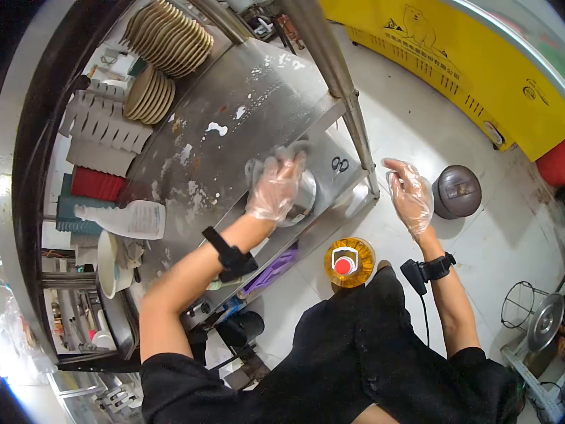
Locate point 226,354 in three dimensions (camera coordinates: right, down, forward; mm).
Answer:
(-421, 1018, 1285)

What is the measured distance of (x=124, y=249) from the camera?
1.813 feet

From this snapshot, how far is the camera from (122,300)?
2.063 ft

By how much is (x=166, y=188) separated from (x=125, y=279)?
0.35 metres

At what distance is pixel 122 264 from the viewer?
0.53 metres

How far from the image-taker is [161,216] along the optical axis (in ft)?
1.70

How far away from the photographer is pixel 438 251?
29.3cm

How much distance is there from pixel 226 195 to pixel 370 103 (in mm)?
1276

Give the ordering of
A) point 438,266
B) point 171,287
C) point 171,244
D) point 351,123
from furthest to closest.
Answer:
point 171,244 → point 351,123 → point 438,266 → point 171,287

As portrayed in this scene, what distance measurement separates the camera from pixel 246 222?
34.1cm

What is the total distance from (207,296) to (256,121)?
87.8 centimetres

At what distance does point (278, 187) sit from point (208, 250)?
0.472 ft

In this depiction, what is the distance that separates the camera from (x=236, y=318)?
1.38 m

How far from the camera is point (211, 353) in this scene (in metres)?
1.26

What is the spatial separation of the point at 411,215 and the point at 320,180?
513 mm

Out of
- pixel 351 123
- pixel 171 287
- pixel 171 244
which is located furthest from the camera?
pixel 171 244

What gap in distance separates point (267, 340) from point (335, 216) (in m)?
1.02

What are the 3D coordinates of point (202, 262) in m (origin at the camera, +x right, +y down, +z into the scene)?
(-0.118, 0.072, 0.297)

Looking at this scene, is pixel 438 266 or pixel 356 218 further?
pixel 356 218

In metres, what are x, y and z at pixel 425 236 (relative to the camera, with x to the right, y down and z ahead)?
(0.239, 0.040, 0.306)

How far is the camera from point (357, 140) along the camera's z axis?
1.736 ft

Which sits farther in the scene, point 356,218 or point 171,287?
point 356,218
